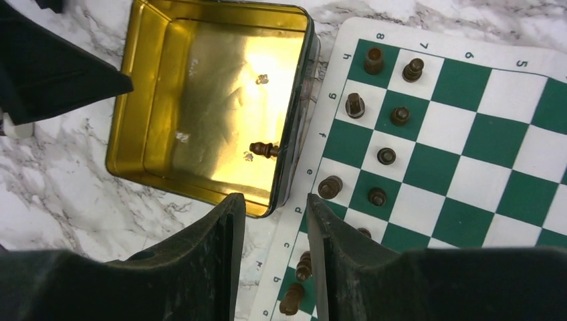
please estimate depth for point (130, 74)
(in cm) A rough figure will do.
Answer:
~28 cm
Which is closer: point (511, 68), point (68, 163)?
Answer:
Point (511, 68)
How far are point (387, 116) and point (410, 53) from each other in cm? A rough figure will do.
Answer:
~6 cm
